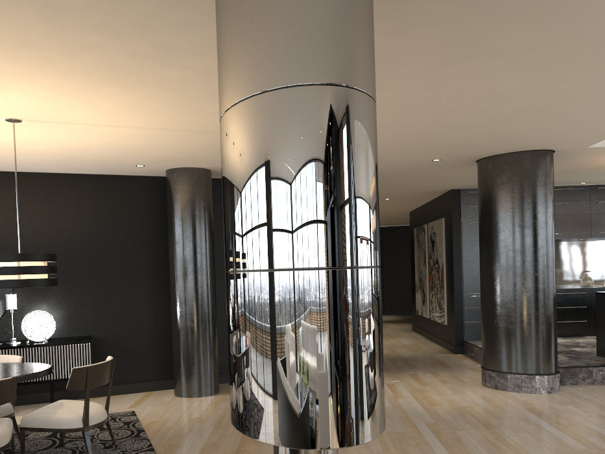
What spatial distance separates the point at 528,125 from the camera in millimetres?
5342

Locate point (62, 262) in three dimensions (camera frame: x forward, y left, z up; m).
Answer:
(6.89, 2.88, -0.43)

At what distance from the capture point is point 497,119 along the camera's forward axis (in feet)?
16.7

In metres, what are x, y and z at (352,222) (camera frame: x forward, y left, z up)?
(1.90, -0.16, 0.01)

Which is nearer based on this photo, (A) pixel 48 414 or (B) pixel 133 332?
(A) pixel 48 414

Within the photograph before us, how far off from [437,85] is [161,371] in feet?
16.4

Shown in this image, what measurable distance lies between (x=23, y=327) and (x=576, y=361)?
657cm

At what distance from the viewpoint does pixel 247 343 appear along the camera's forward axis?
199 centimetres

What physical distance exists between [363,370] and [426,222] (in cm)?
989

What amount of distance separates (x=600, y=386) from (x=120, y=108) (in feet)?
19.7

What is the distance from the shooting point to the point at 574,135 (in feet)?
19.0

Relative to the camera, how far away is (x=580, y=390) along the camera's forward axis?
21.0 ft

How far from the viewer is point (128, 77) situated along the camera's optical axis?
148 inches

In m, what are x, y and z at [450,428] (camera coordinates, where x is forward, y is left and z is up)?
(5.04, -1.34, -1.82)

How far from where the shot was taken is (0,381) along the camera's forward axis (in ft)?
12.5

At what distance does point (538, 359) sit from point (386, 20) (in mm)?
4714

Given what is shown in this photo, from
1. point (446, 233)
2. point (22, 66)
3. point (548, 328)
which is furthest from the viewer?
point (446, 233)

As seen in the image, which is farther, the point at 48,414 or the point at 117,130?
the point at 117,130

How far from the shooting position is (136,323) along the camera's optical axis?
714cm

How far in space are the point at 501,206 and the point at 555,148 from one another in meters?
0.83

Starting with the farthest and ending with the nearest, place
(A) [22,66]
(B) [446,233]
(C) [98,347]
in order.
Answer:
(B) [446,233]
(C) [98,347]
(A) [22,66]

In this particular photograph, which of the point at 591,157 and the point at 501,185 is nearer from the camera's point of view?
the point at 501,185

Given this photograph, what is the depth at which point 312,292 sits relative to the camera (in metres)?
1.85
